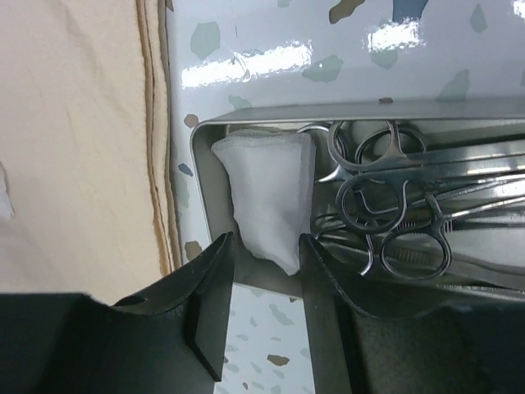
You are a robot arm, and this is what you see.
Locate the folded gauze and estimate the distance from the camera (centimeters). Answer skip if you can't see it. (267, 193), 15.5 centimeters
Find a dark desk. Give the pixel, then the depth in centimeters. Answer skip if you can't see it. skip
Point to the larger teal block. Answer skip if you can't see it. skip
